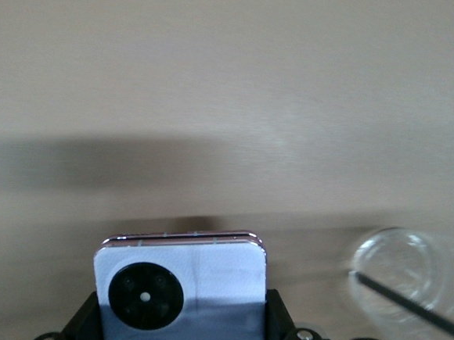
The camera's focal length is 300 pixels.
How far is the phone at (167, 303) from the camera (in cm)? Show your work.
True size ≈ 7.1 cm
Opposite edges: (99, 303), (264, 303)
Size in the image = 264 - 99 = 165 px
Distance = focal length · true size / size in the image = 300 · 7.1 / 165 = 12.9 cm
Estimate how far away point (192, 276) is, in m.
0.127
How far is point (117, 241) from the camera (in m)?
0.131
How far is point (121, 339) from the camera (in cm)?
13.2
